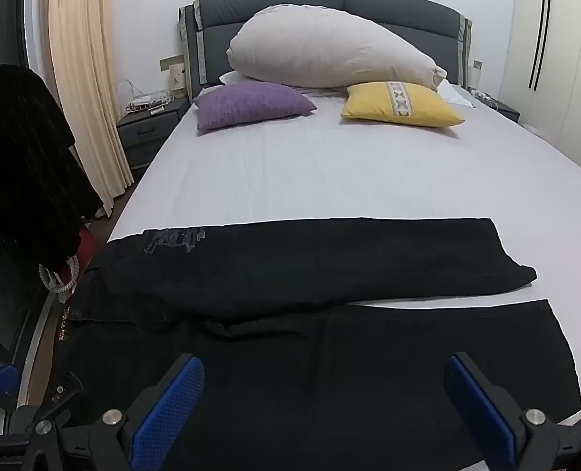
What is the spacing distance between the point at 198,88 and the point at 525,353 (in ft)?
7.038

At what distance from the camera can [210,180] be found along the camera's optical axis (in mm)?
676

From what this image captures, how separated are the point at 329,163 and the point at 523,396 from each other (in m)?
0.638

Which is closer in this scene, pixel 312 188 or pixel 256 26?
pixel 312 188

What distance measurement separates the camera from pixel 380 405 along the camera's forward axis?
9.99 inches

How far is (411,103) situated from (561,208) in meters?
0.655

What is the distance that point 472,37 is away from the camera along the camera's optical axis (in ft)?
6.050

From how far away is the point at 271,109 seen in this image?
3.449 feet

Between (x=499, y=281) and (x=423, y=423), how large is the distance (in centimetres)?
28.2

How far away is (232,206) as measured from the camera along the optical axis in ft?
1.884

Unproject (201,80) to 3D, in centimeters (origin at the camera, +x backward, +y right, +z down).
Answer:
(-174.1, -62.8, -106.8)

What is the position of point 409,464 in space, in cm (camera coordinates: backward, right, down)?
(-19.8, 10.9, 21.6)

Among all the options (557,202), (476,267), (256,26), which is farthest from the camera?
(256,26)

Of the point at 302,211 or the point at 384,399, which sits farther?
the point at 302,211

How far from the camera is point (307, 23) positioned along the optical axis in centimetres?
122.5

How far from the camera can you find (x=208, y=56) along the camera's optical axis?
1.645m

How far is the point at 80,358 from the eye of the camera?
0.295 metres
